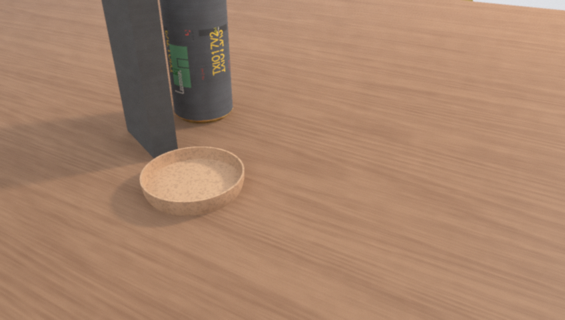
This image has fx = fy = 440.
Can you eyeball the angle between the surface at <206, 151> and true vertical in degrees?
4°
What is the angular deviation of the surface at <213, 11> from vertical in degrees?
0°
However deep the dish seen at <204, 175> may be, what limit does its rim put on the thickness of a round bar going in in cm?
6.7 cm
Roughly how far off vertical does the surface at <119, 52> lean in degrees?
0°
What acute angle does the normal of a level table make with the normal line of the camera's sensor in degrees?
59°
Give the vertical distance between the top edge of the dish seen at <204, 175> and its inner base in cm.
0.9 cm
